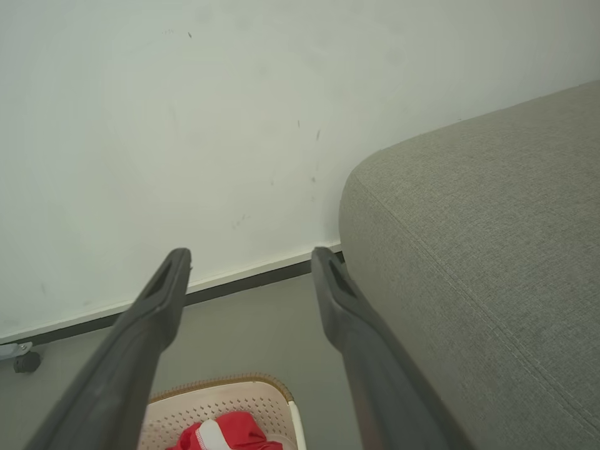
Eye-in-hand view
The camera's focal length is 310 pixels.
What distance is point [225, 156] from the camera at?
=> approximately 0.651 metres
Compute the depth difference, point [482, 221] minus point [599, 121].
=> approximately -0.063 metres
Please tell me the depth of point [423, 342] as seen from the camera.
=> approximately 0.327 metres
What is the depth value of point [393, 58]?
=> approximately 0.618 metres
